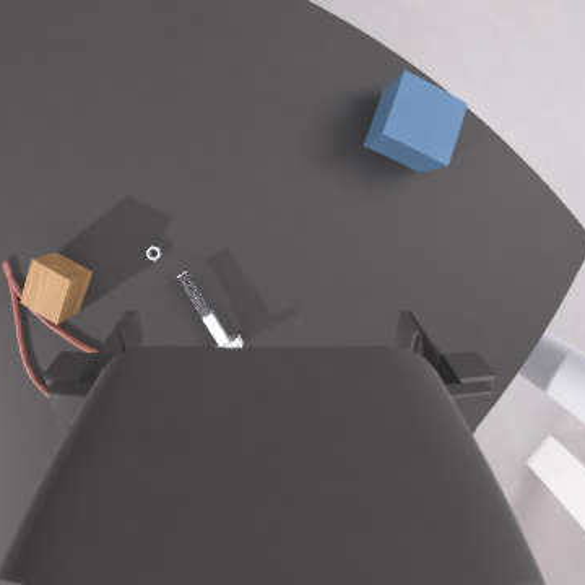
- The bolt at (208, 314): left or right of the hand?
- Left!
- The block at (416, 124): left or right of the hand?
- Right!
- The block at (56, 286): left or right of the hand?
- Left!
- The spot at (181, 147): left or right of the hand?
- Left!
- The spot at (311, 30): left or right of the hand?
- Right!
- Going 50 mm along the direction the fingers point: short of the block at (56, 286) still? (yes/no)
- yes
